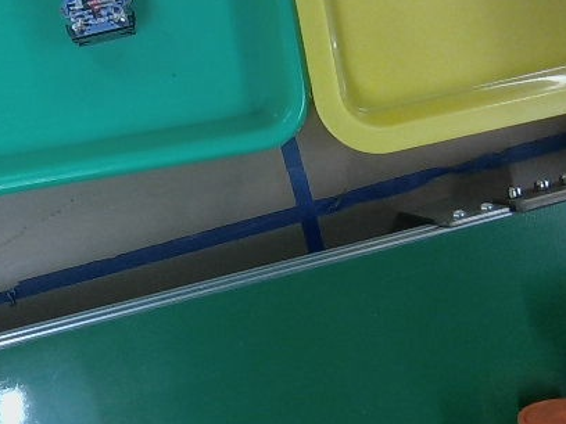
farther from camera: point (x=46, y=384) than point (x=312, y=233)?
no
From the camera, how far is point (x=319, y=122) (cm)? Leave out the unit.
38.0
distance camera point (x=52, y=309)
(in cm) Leave out the unit.
36.7
Point (x=354, y=294) — depth (cm)? Leave out the unit.
32.3
